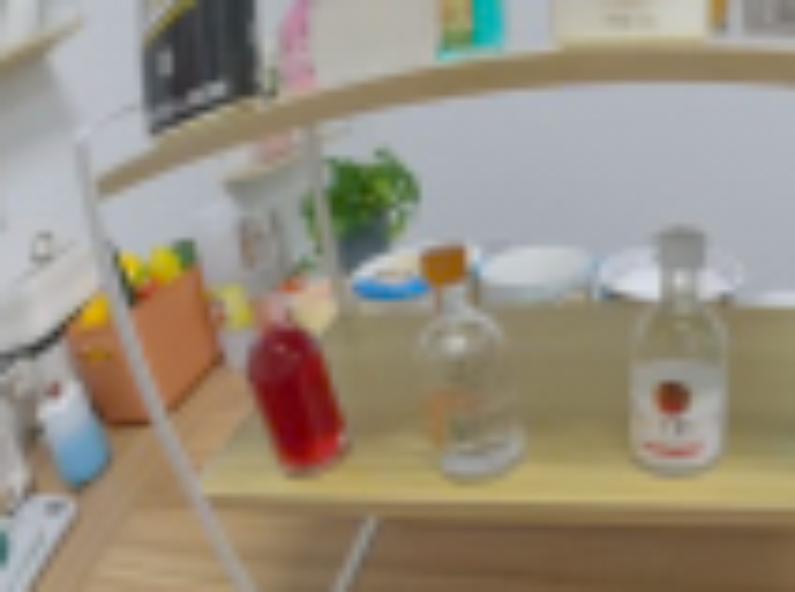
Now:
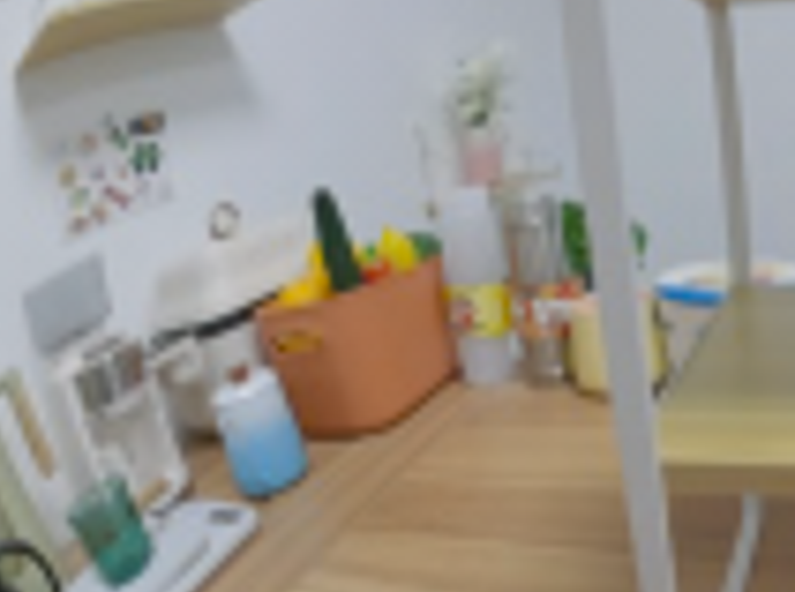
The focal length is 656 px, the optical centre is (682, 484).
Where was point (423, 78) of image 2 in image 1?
hidden
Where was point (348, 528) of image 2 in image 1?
[133, 509]
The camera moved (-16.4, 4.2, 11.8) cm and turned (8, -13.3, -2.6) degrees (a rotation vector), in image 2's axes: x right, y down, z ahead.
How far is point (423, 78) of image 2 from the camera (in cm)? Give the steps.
In image 1: hidden, so can't triangulate
Depth ≈ 110.7 cm
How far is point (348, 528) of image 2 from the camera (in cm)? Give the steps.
In image 1: (133, 509)
Lens distortion: too large to triangulate
Depth ≈ 47.1 cm
